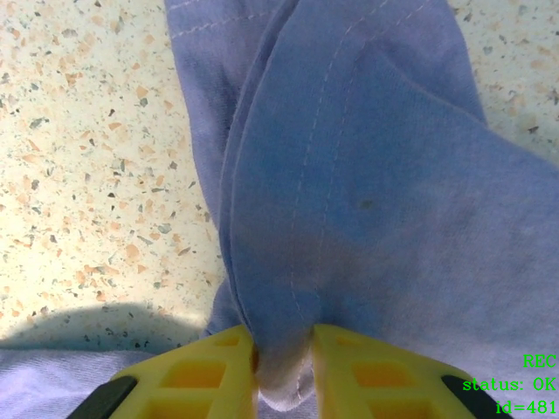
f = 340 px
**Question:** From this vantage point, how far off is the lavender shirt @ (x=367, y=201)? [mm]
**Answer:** 88

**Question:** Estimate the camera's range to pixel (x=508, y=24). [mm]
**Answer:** 83

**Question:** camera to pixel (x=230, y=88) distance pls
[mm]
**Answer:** 89

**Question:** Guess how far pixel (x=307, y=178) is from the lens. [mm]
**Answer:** 86

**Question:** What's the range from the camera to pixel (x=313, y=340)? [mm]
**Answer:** 90

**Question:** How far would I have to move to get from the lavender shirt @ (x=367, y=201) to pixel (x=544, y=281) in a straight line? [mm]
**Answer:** 50

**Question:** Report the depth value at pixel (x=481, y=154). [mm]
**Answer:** 83

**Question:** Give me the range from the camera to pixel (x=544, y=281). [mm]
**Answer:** 87

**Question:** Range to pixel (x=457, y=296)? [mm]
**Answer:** 90

